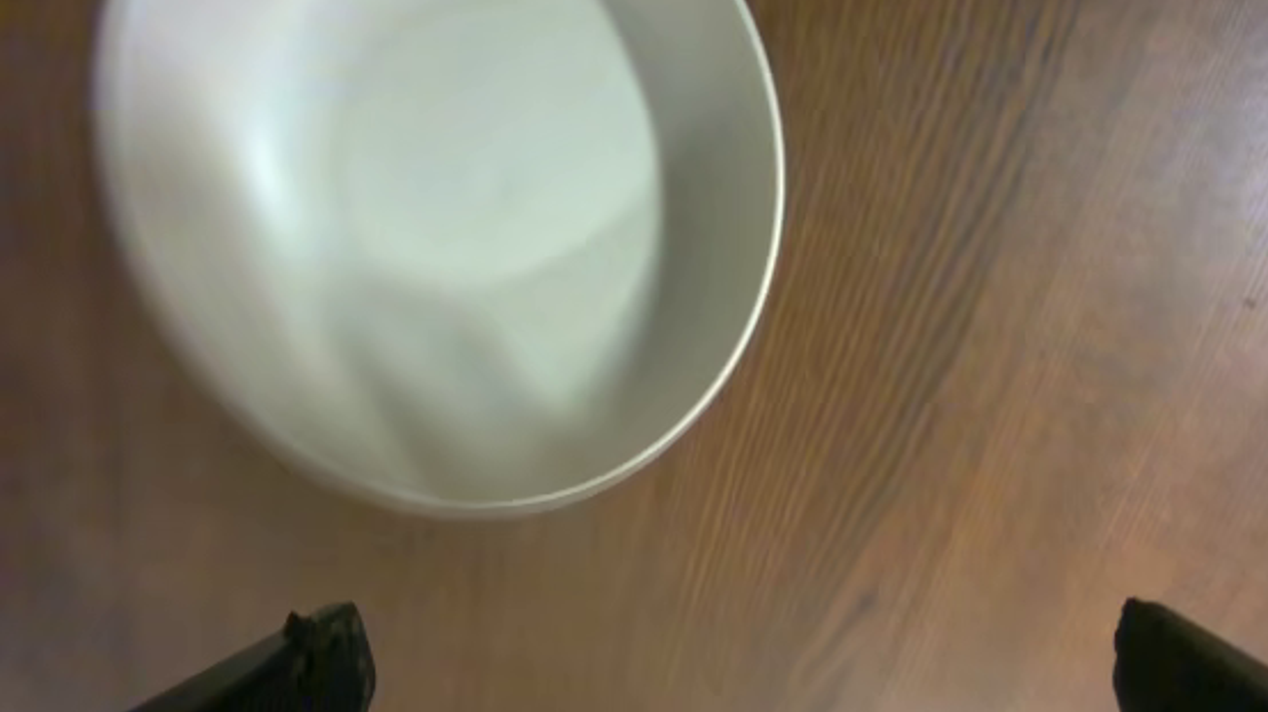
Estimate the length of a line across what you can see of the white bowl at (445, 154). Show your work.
Actual size ≈ 19.3 cm
Opposite edges: (122, 240), (777, 240)
Size in pixels = 777 − 122 = 655 px
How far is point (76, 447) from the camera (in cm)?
30.5
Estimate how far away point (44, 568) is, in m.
0.325
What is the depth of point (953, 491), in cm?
26.3
